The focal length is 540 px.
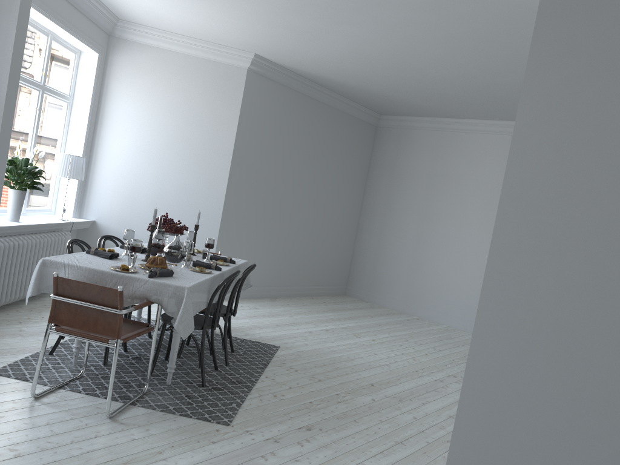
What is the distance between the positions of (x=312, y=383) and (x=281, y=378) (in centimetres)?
27

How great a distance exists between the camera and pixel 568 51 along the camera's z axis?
1.73 metres

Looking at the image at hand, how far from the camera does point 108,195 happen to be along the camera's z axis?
22.6 feet

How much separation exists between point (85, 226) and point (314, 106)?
3.82m

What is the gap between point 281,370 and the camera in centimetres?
489

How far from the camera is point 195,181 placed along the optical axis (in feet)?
23.4

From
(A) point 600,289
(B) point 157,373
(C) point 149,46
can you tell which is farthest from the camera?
(C) point 149,46

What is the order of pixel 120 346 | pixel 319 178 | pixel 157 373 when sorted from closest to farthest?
pixel 157 373
pixel 120 346
pixel 319 178

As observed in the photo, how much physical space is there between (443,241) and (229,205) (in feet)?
12.1

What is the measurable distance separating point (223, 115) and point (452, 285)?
179 inches

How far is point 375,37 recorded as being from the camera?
555 cm

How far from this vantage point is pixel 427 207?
29.9ft

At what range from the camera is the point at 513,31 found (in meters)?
4.71

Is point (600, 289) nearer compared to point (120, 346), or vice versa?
point (600, 289)

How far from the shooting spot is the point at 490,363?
1.81 metres

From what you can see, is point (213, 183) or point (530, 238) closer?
point (530, 238)

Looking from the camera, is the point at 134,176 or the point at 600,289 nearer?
the point at 600,289

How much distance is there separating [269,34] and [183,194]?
2.36 metres

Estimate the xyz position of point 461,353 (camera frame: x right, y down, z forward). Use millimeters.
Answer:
(1949, 1560, 6898)

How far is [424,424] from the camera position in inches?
166

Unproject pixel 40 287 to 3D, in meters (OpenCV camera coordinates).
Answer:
(-1.83, 0.37, 3.66)

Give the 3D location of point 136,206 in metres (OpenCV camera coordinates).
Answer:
(-2.26, -0.33, 6.98)

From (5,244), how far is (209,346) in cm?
214
